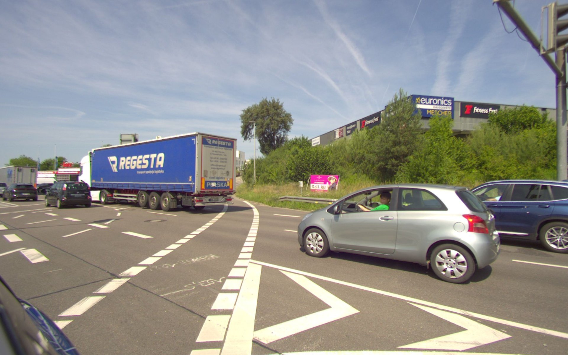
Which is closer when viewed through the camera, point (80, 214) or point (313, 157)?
point (80, 214)

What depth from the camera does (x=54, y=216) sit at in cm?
1368

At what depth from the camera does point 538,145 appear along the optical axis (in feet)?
72.4

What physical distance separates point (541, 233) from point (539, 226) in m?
0.18

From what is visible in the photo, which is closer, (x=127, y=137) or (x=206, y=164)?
(x=206, y=164)

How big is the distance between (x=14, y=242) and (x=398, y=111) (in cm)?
2618

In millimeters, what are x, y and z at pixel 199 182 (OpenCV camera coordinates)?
(-3826, 305, 14033)

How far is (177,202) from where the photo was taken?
15322 millimetres

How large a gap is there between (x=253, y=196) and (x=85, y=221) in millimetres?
13859

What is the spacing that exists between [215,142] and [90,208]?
34.5 feet

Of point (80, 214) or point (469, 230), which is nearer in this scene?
point (469, 230)

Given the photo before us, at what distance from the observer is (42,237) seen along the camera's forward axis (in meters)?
8.15

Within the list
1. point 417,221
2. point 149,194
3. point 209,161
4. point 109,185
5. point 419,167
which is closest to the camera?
point 417,221

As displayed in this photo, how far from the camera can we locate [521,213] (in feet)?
13.3

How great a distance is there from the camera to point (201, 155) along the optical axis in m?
14.0

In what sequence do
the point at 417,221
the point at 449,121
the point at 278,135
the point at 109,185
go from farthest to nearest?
the point at 278,135 > the point at 449,121 > the point at 109,185 > the point at 417,221

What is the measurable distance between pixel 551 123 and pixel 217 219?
1149 inches

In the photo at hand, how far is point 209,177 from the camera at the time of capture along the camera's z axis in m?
13.6

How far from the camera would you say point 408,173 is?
26803 millimetres

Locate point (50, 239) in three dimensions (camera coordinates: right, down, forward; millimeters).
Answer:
(-5971, 1601, 7684)

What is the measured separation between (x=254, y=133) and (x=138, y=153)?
36.9 meters

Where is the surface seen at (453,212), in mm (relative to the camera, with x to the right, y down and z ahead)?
(2676, 542, 4540)

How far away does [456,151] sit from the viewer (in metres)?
24.7
